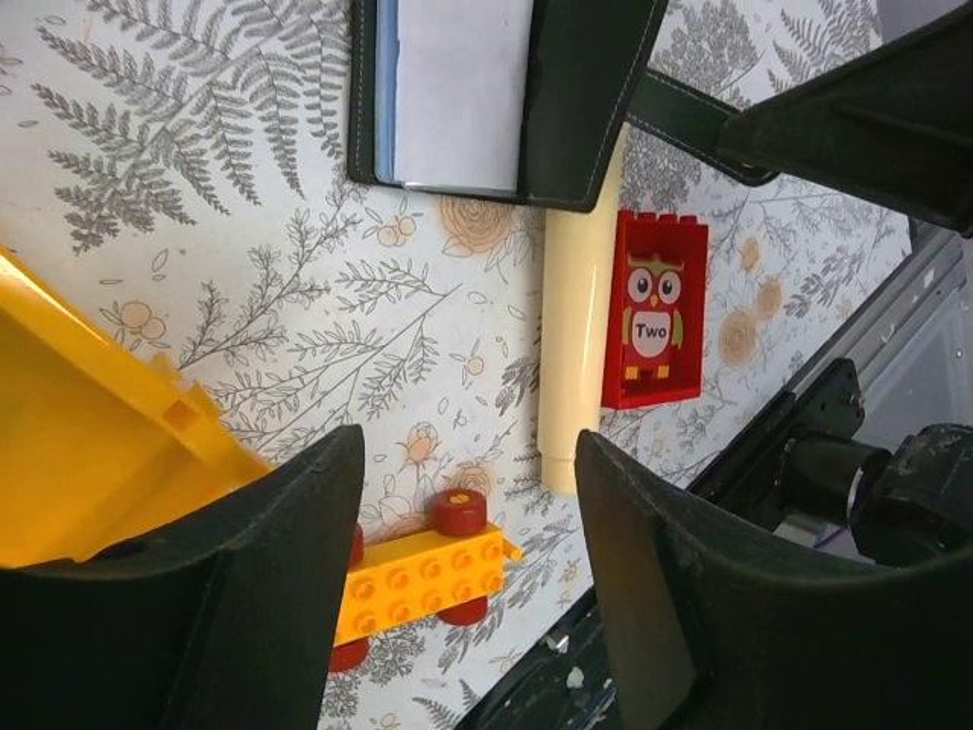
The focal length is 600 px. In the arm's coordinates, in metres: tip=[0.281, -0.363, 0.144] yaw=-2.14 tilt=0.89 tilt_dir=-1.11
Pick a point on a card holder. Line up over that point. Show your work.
Card holder: pixel (589, 44)
Spot straight below the gripper: (310, 374)
Error right in the picture ≈ 0.101 m
Error up in the picture ≈ 0.136 m
Picture right, in the arm's axes = (cos(yaw), sin(yaw)) = (cos(-2.14), sin(-2.14)) = (-0.539, -0.842)
Picture up, in the arm's axes = (-sin(yaw), cos(yaw)) = (0.842, -0.539)
Move = error right · picture right + error up · picture up = 0.101 · (-0.539, -0.842) + 0.136 · (0.842, -0.539) = (0.060, -0.158) m
New position = tip + move = (0.281, -0.363) + (0.060, -0.158) = (0.341, -0.521) m
Distance to move = √(0.060² + (-0.158)²) = 0.169 m
Lined up before the move (within 0.02 m)? 0.169 ≥ 0.02, so no
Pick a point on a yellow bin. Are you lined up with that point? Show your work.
Yellow bin: pixel (116, 447)
Spot straight below the gripper: (310, 374)
Error right in the picture ≈ -0.074 m
Error up in the picture ≈ -0.022 m
Picture right, in the arm's axes = (cos(yaw), sin(yaw)) = (cos(-2.14), sin(-2.14)) = (-0.539, -0.842)
Picture up, in the arm's axes = (-sin(yaw), cos(yaw)) = (0.842, -0.539)
Move = error right · picture right + error up · picture up = -0.074 · (-0.539, -0.842) + (-0.022) · (0.842, -0.539) = (0.021, 0.074) m
New position = tip + move = (0.281, -0.363) + (0.021, 0.074) = (0.302, -0.289) m
Distance to move = √(0.021² + 0.074²) = 0.077 m
Lined up (within 0.02 m)? 0.077 ≥ 0.02, so no
